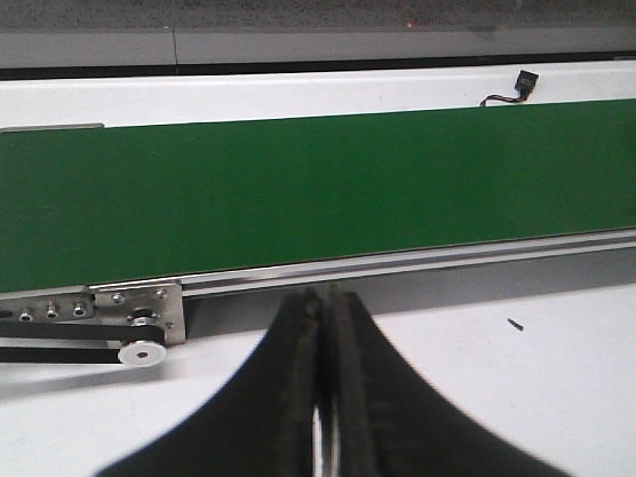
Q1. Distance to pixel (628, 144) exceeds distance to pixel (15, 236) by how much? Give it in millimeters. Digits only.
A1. 111

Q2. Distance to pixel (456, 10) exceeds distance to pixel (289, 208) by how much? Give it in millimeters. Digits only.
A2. 208

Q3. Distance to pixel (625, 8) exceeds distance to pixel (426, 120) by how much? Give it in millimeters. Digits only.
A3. 170

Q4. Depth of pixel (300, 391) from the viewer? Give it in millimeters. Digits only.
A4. 79

